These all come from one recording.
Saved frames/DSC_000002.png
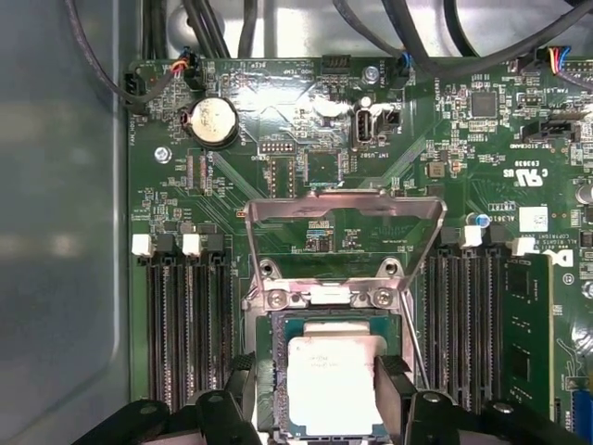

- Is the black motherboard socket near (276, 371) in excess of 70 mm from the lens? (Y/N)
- Y
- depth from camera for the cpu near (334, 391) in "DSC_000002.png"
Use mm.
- about 157 mm
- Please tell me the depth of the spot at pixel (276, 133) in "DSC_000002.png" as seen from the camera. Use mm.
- about 167 mm
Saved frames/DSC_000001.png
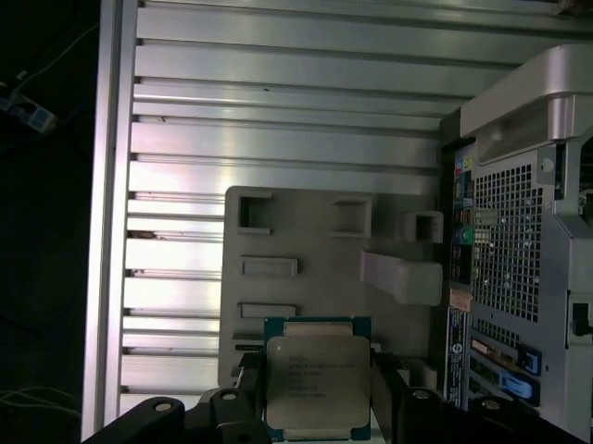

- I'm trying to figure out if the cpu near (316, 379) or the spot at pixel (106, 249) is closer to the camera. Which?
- the cpu near (316, 379)
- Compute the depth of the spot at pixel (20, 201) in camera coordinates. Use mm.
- about 1119 mm
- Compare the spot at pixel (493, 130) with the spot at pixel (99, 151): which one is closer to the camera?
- the spot at pixel (493, 130)
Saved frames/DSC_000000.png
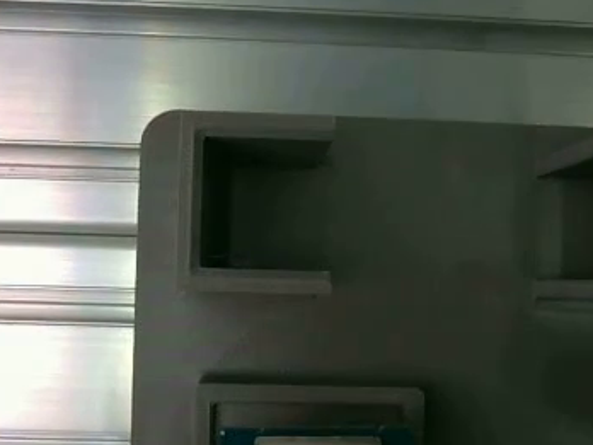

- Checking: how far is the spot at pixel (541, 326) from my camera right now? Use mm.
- about 184 mm
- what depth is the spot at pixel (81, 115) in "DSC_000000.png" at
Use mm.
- about 186 mm
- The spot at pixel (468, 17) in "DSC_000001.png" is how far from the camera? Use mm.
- about 388 mm
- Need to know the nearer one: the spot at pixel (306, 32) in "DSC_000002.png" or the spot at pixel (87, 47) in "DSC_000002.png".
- the spot at pixel (87, 47) in "DSC_000002.png"
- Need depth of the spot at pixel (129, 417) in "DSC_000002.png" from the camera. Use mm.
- about 93 mm
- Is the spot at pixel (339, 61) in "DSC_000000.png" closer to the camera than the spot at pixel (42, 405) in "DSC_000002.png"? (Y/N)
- N
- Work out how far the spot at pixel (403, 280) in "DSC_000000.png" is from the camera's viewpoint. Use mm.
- about 183 mm
